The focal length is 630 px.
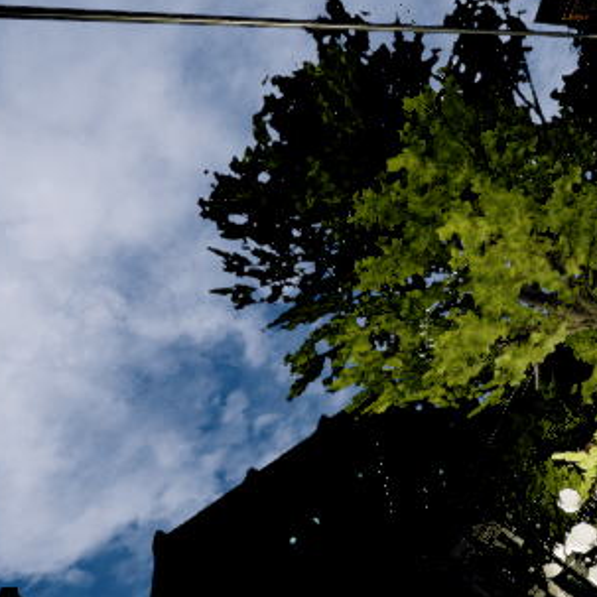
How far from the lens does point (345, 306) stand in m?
11.2

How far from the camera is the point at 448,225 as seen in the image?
735 centimetres

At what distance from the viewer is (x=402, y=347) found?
8015 mm

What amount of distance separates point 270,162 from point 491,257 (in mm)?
3219

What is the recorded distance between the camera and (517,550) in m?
19.8

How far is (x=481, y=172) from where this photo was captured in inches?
307

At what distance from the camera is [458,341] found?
24.9 feet

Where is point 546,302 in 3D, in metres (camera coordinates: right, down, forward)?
(2.90, 0.07, 7.65)

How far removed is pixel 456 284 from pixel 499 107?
8.53 ft

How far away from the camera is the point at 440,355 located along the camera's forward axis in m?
7.59

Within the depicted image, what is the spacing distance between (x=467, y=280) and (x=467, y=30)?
17.5ft

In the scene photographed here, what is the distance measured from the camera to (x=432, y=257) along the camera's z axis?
8327mm

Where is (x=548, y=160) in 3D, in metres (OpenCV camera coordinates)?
(2.93, -1.61, 7.73)

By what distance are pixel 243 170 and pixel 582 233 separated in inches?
170

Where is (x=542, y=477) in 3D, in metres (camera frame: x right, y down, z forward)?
(8.42, 6.29, 22.29)

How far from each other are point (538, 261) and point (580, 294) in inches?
37.1

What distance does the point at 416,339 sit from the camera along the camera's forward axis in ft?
26.5
